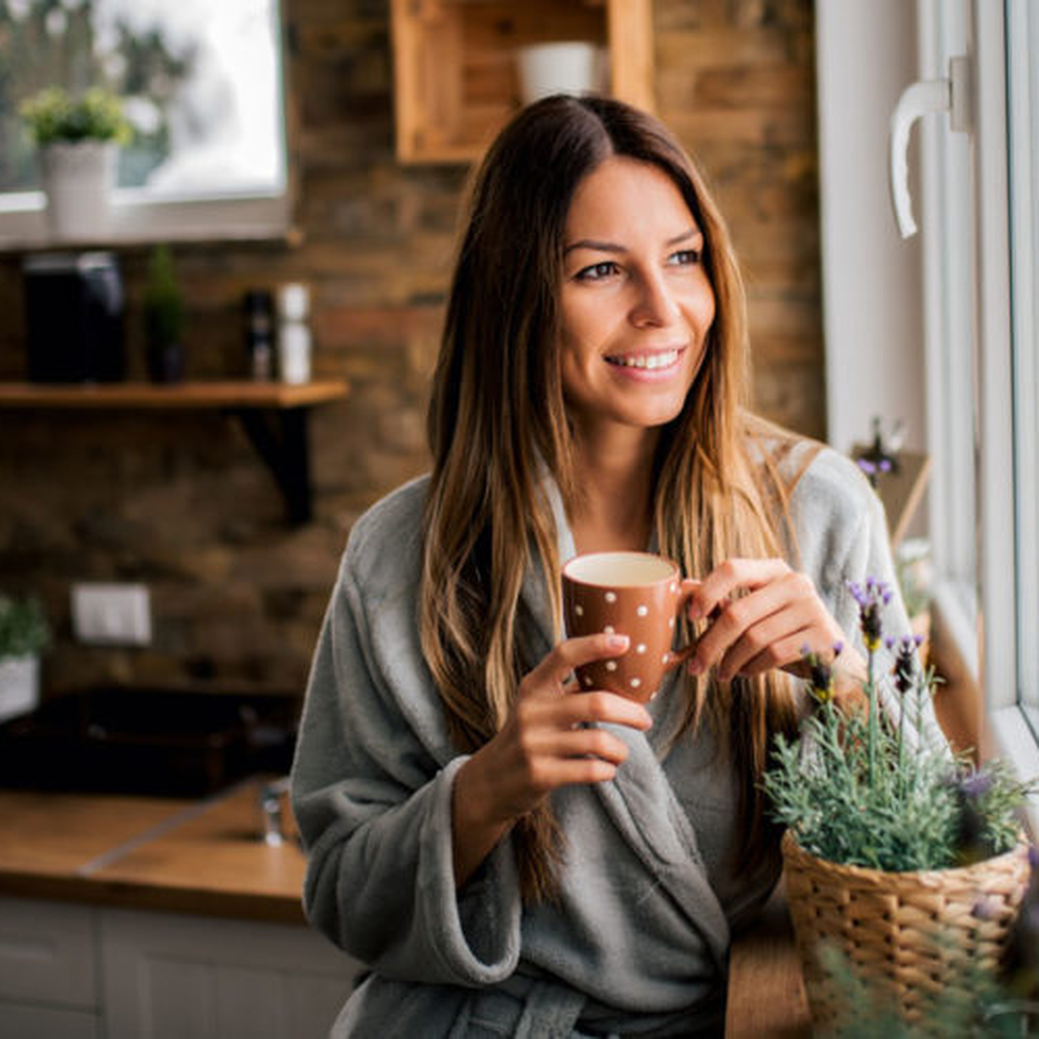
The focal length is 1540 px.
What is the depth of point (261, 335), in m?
2.64
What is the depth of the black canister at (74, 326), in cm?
268.2
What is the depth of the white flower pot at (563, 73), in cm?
225.6
